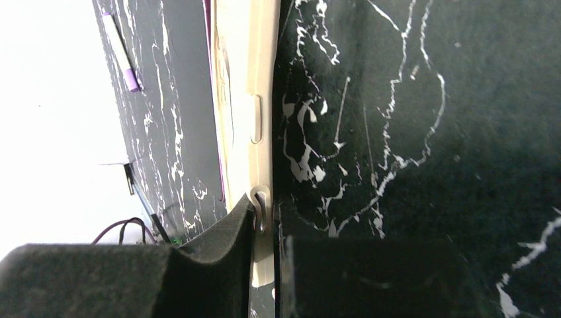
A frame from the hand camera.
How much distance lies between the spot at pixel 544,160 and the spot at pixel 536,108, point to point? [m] Roughly 0.012 m in a straight line.
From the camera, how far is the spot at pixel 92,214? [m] Its depth is about 0.703 m.
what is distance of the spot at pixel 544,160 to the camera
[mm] About 66 mm from the camera.
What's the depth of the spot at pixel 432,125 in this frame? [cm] Its depth is about 8.4 cm.
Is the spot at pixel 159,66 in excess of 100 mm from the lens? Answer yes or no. Yes
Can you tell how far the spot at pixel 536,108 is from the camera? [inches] Close to 2.5 in.
